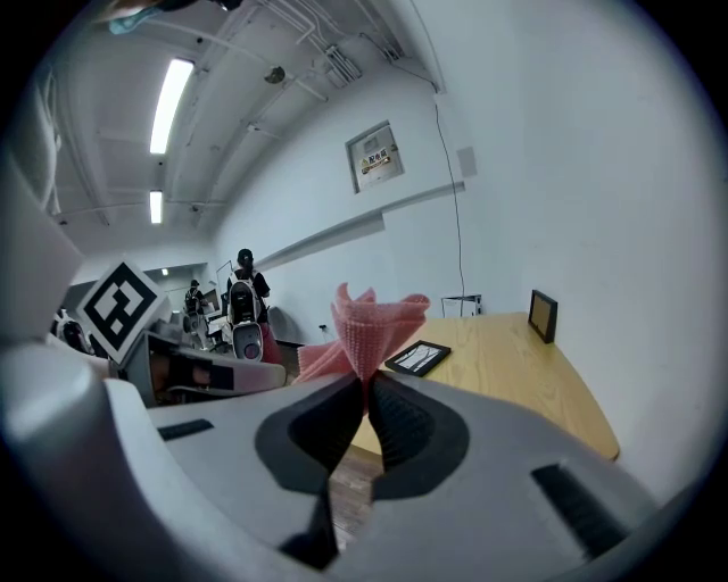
How far is the bunched pink cloth seen at column 370, row 323 from where the picture was taken? I need it in m. No need to be exact.
0.1 meters
how far apart the spot at column 332, row 289 and the spot at column 254, row 242
I need it in m. No need to be exact.
1.6 meters
how far between the bunched pink cloth seen at column 370, row 323 and the spot at column 269, row 179
I need it in m. No need to be exact.
2.7 meters
distance camera the spot at column 254, row 242
I need it in m. No need to be exact.
2.4 meters
